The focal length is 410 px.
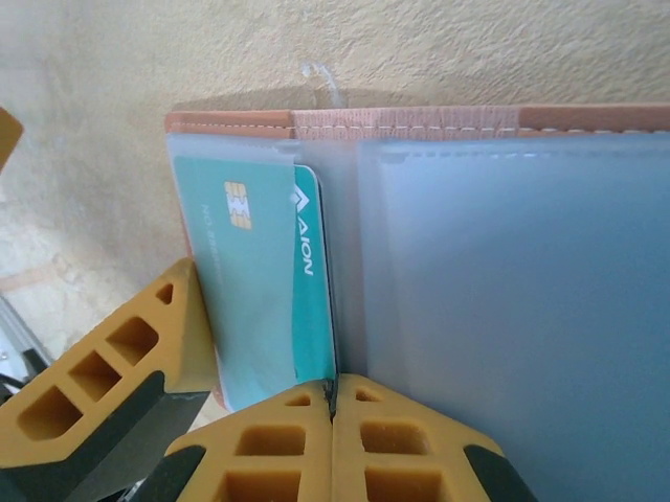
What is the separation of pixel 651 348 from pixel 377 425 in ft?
0.141

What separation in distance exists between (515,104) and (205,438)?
0.070m

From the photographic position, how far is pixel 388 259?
0.267 feet

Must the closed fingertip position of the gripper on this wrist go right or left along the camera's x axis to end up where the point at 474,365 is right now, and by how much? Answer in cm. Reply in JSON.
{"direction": "right", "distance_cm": 2.6}

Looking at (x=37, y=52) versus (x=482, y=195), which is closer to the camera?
(x=482, y=195)

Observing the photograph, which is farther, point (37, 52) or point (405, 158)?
point (37, 52)

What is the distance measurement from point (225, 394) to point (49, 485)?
0.055 meters

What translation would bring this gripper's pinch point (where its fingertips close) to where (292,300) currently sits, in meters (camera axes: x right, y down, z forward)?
(-0.010, -0.022, 0.003)

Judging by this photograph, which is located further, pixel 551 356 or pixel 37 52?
pixel 37 52

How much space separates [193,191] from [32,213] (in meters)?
0.223

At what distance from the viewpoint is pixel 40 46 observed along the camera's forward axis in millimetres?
175

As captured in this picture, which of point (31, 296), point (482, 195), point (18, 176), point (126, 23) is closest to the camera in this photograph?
point (482, 195)

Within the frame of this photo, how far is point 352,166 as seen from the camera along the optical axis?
8.1 centimetres

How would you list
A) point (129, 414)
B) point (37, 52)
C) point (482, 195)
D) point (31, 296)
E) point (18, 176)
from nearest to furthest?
1. point (482, 195)
2. point (129, 414)
3. point (37, 52)
4. point (18, 176)
5. point (31, 296)

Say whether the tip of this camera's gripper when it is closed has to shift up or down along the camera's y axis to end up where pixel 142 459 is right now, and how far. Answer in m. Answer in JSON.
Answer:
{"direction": "down", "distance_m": 0.022}

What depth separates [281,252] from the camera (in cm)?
9.4

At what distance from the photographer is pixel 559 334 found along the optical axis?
0.065 meters

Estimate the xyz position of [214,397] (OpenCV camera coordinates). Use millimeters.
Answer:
(-43, 54, 149)

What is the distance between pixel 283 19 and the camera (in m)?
0.085

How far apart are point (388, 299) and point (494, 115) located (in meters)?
0.040

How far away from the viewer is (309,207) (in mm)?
85

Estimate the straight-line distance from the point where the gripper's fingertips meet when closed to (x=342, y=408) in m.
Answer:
0.020

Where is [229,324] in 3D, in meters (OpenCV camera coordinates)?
(-0.029, 0.022, 0.118)

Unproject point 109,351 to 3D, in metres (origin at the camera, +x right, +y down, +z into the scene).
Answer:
(-0.055, 0.026, 0.102)

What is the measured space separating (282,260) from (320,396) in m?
0.031

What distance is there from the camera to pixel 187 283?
0.116 meters

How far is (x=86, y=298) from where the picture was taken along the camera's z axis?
244 millimetres
